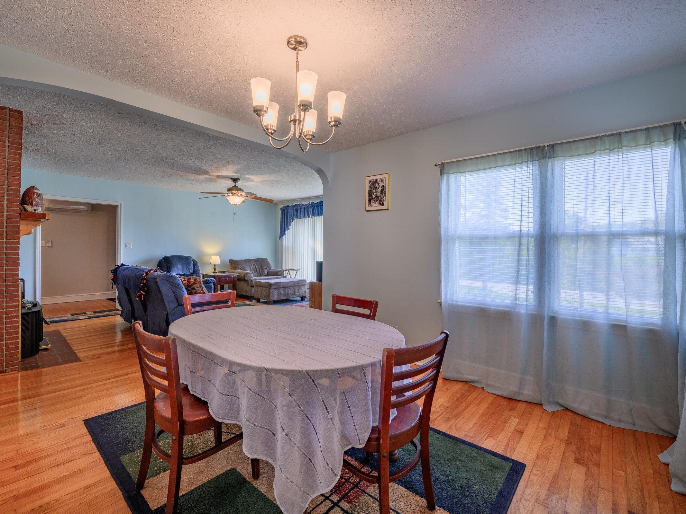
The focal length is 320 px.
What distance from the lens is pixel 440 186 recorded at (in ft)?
10.2

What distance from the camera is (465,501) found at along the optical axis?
1529 millimetres

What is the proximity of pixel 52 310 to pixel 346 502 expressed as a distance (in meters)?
6.56

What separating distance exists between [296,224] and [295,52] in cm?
663

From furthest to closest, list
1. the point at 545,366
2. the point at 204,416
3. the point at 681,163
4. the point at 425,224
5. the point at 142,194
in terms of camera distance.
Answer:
the point at 142,194
the point at 425,224
the point at 545,366
the point at 681,163
the point at 204,416

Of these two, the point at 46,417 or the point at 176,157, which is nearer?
the point at 46,417

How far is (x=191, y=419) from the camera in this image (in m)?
1.30

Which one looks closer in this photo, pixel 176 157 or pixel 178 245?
pixel 176 157

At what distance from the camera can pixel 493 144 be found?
9.35ft

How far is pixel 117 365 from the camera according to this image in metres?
3.03

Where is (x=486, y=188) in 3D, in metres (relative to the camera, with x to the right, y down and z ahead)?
(1.24, -0.59, 2.85)

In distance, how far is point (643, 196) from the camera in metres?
2.25

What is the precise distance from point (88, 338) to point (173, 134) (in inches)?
107

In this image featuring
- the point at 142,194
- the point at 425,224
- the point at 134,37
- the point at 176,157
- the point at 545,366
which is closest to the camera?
the point at 134,37

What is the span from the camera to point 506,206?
2751 mm

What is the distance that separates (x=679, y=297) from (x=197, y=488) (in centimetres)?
301

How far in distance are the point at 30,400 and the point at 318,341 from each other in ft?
8.02

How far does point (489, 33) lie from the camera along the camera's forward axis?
1803 millimetres

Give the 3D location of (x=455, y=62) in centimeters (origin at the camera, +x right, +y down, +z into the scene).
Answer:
(70, -123, 207)

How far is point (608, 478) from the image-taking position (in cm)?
174

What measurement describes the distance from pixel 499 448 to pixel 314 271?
6.43m

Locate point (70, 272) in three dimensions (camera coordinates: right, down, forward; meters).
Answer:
(-5.72, 0.32, 6.49)

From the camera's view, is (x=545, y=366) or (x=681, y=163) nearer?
(x=681, y=163)
